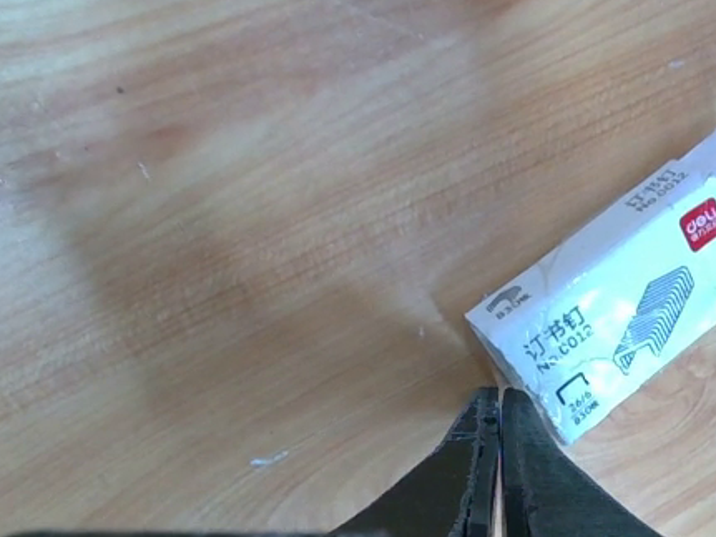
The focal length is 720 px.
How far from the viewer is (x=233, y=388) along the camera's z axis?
0.14m

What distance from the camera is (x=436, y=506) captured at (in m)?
0.09

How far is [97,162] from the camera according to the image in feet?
0.40

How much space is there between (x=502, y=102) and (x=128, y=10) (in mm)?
62

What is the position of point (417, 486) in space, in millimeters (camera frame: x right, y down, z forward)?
(8, 28, 91)

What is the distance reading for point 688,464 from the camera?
0.561 ft

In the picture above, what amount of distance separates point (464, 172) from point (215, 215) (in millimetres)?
44

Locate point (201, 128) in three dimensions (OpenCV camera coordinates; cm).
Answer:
(-2.4, -2.2, 12.2)

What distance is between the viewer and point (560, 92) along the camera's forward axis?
134mm

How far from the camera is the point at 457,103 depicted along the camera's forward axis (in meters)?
0.13

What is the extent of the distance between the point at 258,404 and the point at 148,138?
0.164 feet

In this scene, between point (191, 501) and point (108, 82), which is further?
point (191, 501)

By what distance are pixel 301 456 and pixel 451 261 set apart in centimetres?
4.8

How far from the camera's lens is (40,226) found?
4.78 inches

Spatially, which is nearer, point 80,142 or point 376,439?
point 80,142

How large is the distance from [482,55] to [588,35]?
22mm

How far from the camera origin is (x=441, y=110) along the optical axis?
13.0 centimetres

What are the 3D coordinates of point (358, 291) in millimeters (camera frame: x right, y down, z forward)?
(1, 4, 136)

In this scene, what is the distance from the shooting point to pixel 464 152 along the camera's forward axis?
13.3 centimetres

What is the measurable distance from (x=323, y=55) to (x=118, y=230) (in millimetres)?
43
